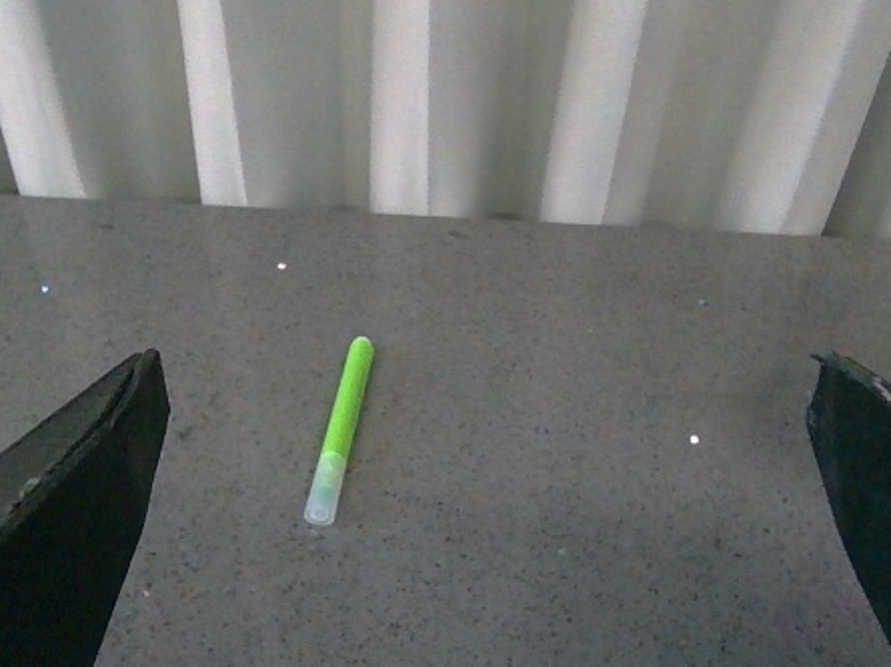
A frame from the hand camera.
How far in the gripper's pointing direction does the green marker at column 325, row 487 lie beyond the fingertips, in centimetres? Around 22.0 cm to go.
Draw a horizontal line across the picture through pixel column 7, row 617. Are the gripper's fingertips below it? No.
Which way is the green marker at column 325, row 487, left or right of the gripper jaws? Left, as far as I can tell.
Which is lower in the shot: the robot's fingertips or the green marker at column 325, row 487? In the shot, the green marker at column 325, row 487 appears lower than the robot's fingertips.
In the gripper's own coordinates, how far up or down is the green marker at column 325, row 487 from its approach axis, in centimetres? Move the gripper 26.8 cm down.
